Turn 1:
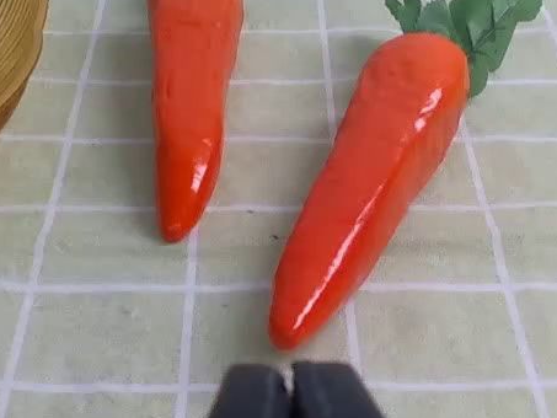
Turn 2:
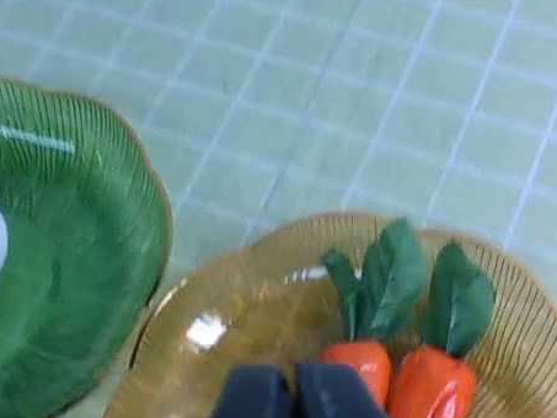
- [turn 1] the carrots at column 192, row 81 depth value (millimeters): 383
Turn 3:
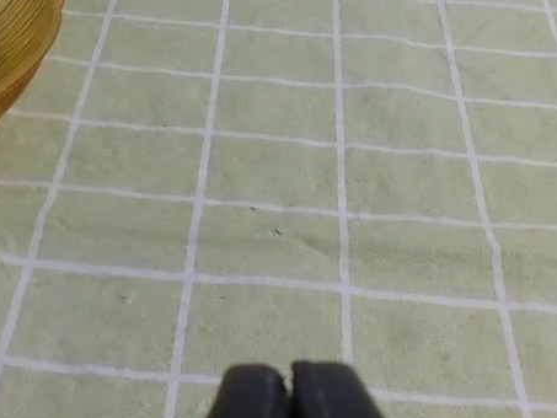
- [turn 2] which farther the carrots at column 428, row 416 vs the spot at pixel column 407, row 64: spot at pixel column 407, row 64
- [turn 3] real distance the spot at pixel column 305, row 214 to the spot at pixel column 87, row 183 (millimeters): 73
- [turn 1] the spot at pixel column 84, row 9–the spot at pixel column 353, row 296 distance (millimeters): 212
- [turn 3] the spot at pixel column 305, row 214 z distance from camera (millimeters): 366
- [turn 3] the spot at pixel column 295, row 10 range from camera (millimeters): 477
